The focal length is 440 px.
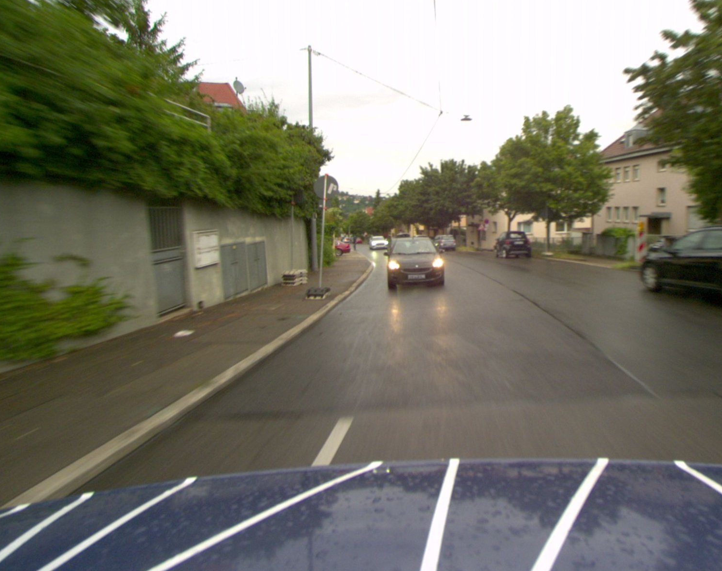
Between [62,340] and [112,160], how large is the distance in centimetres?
232

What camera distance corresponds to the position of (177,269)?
30.3 ft

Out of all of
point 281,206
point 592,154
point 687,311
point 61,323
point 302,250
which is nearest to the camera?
point 61,323

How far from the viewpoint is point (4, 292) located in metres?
5.75

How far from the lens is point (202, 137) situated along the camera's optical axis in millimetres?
9516

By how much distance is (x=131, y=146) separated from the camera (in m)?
6.98

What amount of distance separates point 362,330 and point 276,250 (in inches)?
275

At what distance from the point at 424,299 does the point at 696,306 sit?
5.94 metres

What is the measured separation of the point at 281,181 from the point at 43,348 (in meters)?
7.24

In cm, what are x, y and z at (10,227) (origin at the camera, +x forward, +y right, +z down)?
(590, -380, -71)

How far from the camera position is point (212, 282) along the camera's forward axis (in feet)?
33.8

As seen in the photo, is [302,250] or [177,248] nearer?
[177,248]

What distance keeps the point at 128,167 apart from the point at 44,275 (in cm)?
182

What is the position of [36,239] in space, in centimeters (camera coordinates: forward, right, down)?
(618, -372, -61)

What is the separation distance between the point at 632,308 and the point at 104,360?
8.54m

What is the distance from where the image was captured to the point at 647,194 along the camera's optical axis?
2592 cm

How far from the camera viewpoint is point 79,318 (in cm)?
680

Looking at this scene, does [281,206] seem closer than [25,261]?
No

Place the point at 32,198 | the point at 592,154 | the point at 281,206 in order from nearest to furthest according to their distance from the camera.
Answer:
1. the point at 32,198
2. the point at 281,206
3. the point at 592,154

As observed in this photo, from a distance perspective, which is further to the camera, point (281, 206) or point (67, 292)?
point (281, 206)

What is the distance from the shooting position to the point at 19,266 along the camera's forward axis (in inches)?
237

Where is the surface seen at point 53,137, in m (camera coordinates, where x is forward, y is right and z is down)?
(5.51, -3.24, -1.65)

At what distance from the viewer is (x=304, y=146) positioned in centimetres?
1499
